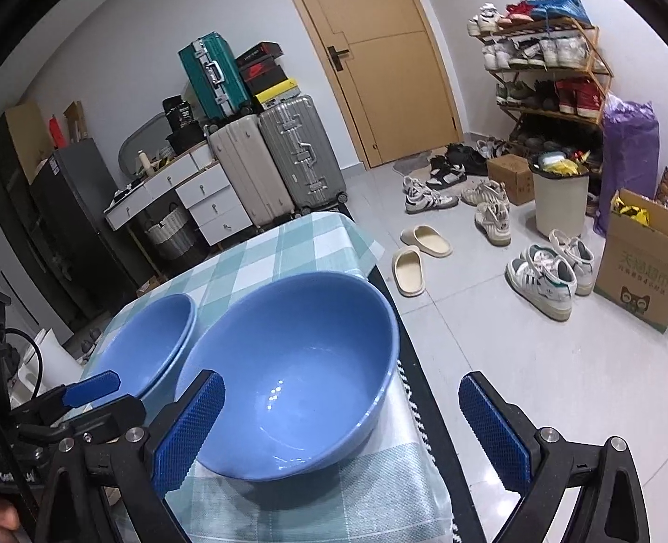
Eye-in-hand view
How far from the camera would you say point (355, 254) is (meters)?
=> 0.41
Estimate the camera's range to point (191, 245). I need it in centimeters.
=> 186
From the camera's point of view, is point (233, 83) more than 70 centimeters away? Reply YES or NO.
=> YES
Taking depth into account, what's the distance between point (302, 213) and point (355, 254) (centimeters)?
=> 144
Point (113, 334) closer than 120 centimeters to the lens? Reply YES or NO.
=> YES
